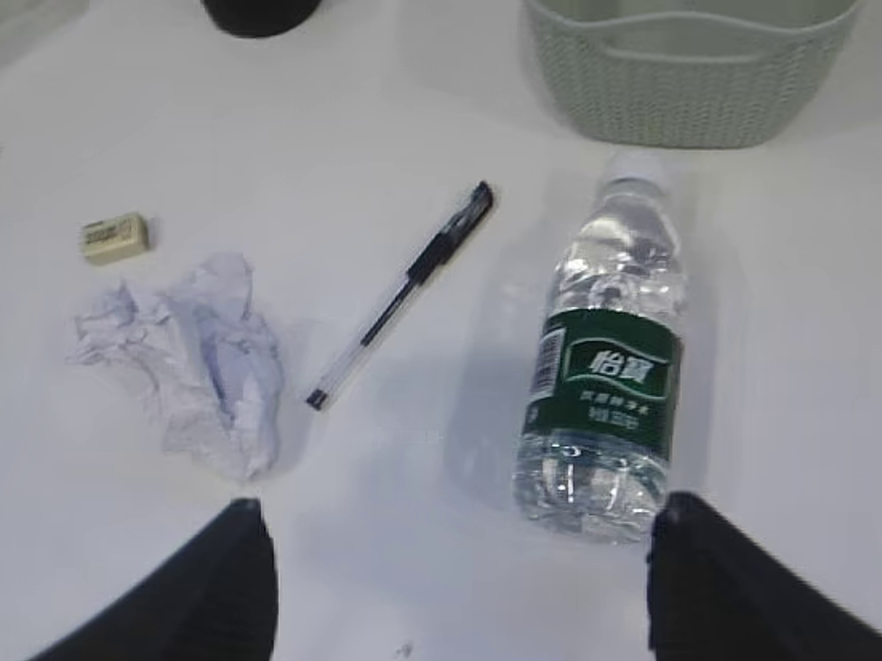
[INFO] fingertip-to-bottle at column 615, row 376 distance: 195 mm
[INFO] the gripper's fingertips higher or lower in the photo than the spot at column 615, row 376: lower
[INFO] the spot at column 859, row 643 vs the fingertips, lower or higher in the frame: lower
